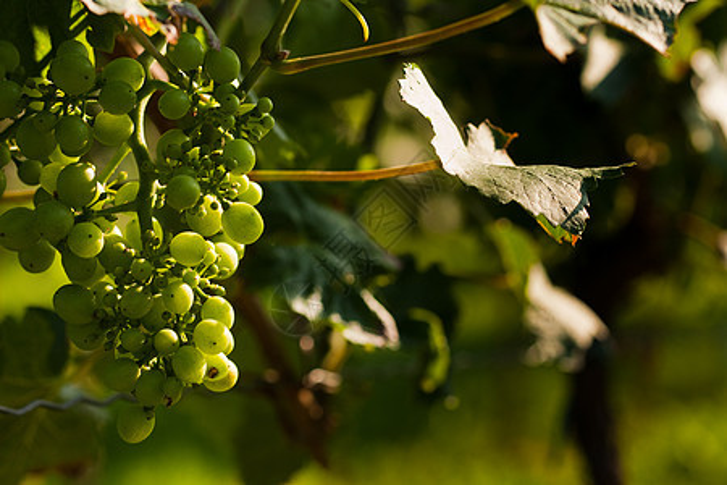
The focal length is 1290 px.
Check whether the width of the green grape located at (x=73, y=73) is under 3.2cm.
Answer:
Yep.
